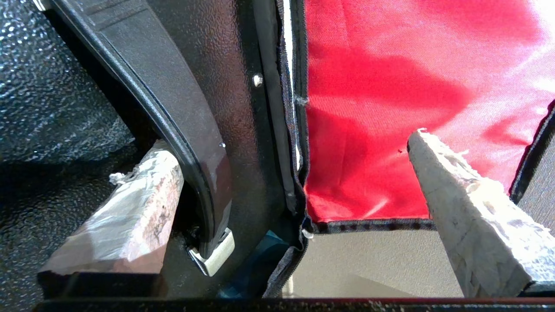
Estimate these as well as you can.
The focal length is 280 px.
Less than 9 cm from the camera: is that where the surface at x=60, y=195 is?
nope
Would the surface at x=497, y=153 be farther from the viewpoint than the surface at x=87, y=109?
yep
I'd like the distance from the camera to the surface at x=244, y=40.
about 15.6 cm
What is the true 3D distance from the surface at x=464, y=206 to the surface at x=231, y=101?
about 12.7 cm
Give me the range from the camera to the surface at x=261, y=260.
about 25.1 cm
